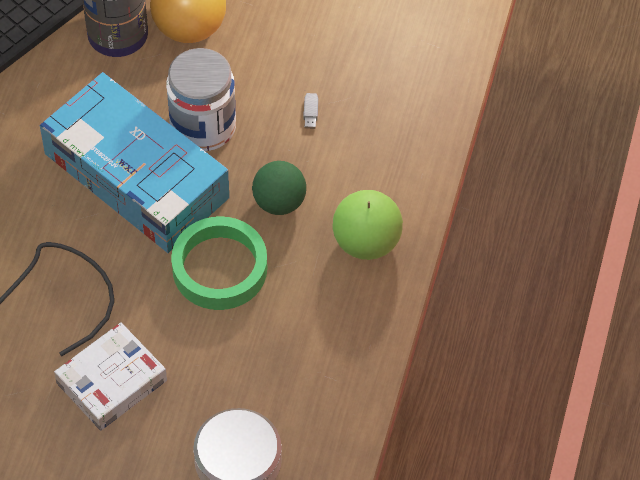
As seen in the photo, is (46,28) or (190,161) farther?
(46,28)

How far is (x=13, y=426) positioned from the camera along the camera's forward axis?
2087 millimetres

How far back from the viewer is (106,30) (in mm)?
2284

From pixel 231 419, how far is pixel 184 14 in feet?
1.562

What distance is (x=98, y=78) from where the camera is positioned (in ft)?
7.347

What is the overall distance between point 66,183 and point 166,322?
0.202 meters

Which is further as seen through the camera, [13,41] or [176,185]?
[13,41]

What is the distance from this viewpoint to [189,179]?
2.174 metres

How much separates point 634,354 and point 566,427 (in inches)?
40.55

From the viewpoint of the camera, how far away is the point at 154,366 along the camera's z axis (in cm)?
209.4

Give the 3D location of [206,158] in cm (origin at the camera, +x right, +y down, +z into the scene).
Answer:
(-11.8, -8.4, 218.8)

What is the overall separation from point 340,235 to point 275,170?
0.098 m

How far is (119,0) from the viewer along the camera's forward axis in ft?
7.350

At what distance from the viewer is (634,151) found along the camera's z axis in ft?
6.575

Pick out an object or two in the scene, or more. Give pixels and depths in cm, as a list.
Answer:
- box (110, 376): 208.7 cm

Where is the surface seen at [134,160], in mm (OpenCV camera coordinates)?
(-192, -82, 2186)

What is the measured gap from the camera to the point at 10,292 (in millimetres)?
2163

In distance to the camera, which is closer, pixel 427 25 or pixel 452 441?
pixel 427 25
